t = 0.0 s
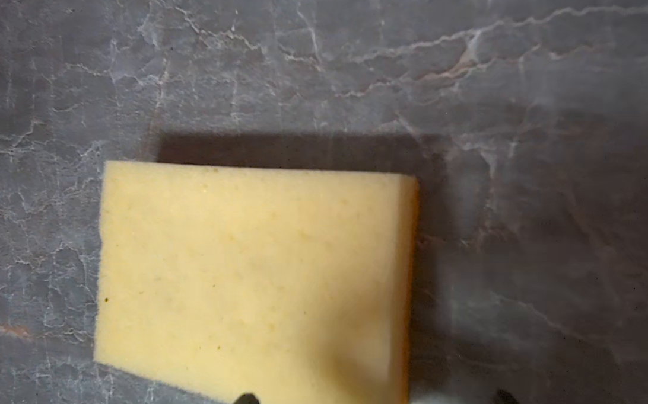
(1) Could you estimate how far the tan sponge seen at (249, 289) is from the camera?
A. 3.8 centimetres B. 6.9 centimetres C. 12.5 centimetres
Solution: C
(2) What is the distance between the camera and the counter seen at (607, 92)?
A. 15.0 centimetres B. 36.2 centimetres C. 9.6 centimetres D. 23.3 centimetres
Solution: C
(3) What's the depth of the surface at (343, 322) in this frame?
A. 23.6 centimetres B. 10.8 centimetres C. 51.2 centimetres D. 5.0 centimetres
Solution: B
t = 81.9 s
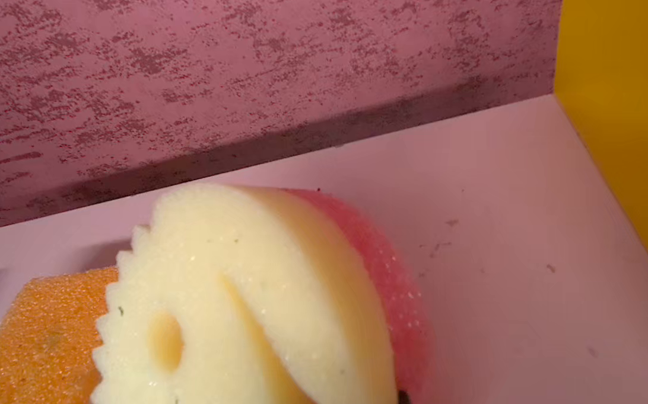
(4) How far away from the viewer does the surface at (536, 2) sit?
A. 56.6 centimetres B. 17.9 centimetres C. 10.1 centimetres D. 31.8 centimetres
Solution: D
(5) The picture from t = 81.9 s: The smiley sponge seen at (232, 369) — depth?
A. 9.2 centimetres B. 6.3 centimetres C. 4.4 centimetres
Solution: A
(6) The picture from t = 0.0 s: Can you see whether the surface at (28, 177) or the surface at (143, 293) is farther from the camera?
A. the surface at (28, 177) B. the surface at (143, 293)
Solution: A
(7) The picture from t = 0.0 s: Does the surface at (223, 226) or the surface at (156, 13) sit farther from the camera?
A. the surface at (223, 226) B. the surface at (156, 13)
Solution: B
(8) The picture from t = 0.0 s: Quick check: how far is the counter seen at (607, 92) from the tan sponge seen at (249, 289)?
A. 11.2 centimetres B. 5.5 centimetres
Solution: A
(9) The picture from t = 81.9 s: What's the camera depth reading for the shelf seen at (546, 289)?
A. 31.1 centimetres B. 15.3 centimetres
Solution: B
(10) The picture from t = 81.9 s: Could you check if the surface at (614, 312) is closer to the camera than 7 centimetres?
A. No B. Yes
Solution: A
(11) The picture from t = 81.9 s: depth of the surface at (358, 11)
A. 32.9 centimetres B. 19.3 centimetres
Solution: A
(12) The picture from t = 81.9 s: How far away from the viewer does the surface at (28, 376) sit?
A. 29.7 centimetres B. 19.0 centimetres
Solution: B
